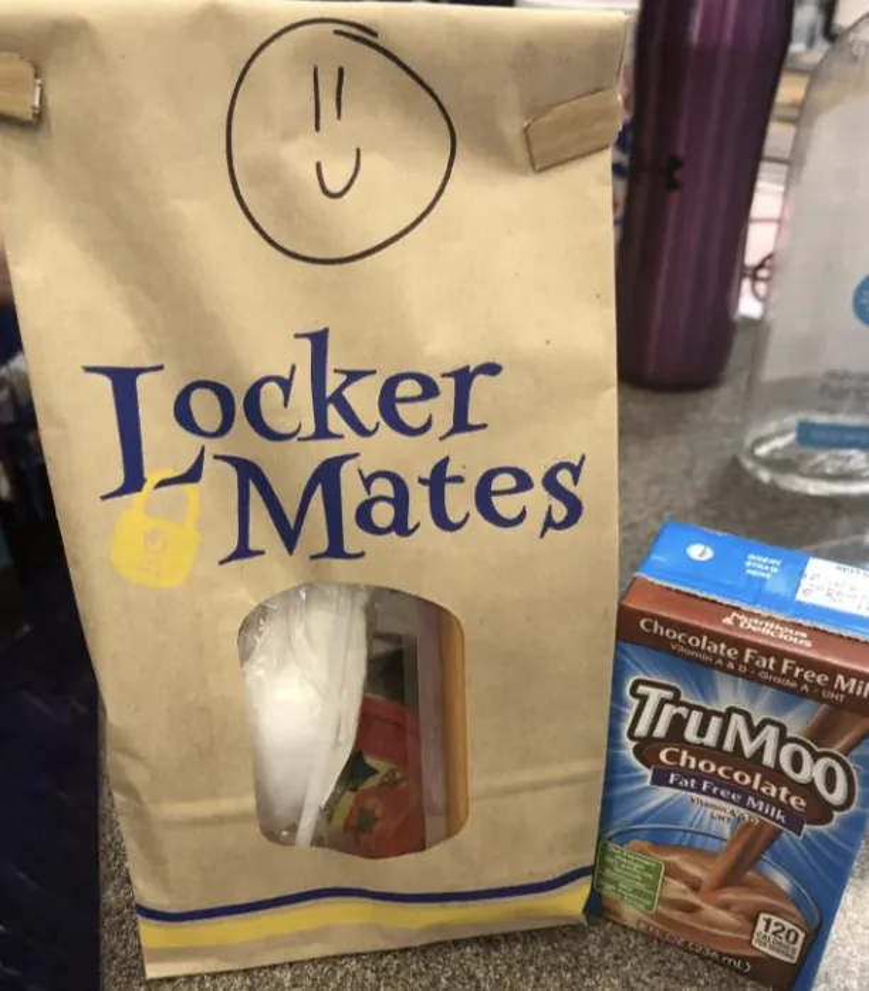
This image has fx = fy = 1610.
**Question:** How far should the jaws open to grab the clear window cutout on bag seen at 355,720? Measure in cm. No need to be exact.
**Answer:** Somewhere near 6 cm.

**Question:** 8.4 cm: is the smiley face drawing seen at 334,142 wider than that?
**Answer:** no

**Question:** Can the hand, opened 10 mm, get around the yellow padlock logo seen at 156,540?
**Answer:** no

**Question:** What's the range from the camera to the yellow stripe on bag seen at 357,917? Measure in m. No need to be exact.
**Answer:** That's 0.50 m.

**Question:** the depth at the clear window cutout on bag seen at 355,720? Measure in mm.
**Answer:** About 479 mm.

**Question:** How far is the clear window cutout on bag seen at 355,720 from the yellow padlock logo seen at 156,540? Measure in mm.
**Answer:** roughly 88 mm

